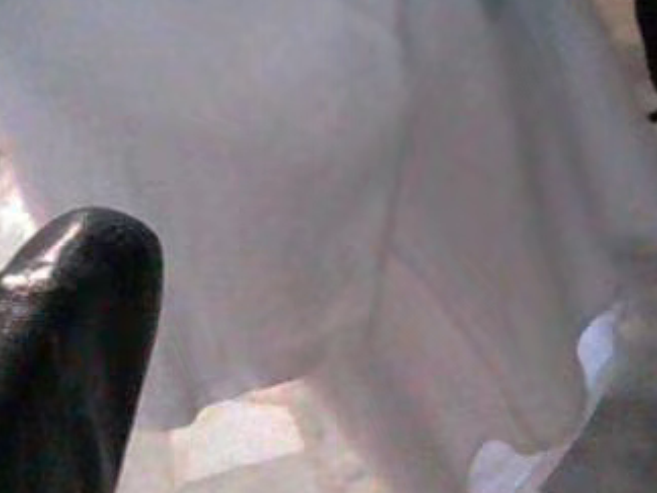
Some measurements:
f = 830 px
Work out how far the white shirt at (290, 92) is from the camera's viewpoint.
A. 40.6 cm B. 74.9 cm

A

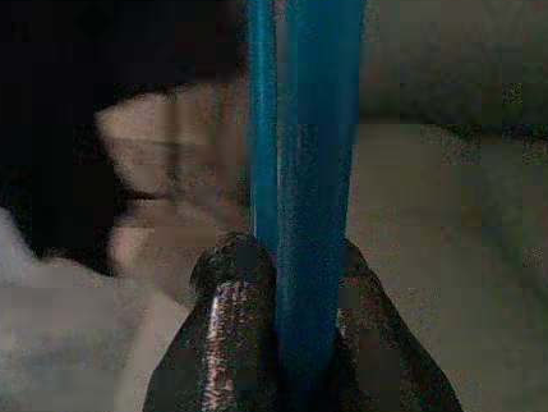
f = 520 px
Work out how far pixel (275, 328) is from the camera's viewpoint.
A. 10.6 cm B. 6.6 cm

B

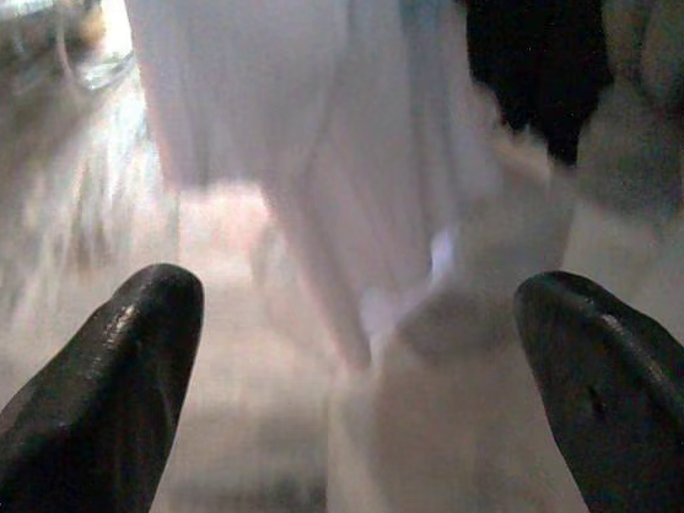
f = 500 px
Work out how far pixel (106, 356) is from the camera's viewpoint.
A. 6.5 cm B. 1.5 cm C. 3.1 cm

A

